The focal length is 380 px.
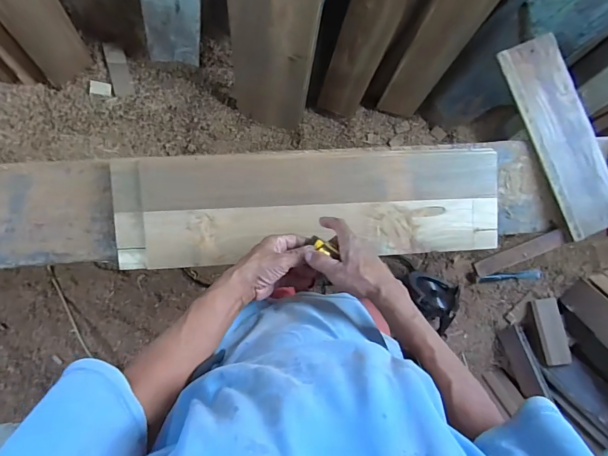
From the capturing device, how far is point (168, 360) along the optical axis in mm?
441

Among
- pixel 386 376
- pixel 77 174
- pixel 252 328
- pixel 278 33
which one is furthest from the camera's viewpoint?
pixel 278 33

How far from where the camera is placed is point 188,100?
1.083m

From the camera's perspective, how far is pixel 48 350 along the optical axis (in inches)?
52.54

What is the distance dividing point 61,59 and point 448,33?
88.9 centimetres

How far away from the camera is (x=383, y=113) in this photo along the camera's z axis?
119.0 centimetres

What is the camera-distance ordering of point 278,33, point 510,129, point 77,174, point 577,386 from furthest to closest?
1. point 577,386
2. point 510,129
3. point 278,33
4. point 77,174

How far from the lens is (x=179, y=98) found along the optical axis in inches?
42.27

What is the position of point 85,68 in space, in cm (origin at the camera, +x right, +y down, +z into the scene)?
(-54.5, -39.9, 98.5)

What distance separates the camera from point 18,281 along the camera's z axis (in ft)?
4.216

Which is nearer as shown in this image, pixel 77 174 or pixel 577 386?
pixel 77 174

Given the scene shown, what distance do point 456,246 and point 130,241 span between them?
58.1cm

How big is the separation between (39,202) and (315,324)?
1.696 feet

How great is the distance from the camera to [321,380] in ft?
1.168

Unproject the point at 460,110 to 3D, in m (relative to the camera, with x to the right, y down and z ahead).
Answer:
(0.475, -0.357, 1.141)

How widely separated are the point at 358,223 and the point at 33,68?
2.778 ft

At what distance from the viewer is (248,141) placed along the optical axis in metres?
1.137

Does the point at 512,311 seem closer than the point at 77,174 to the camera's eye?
No

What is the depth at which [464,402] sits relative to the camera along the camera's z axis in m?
0.418

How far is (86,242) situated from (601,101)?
3.883ft

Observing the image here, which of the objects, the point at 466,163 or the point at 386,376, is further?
the point at 466,163

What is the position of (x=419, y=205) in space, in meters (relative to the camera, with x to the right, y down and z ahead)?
(0.211, -0.042, 0.690)

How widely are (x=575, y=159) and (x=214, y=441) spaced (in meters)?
0.780
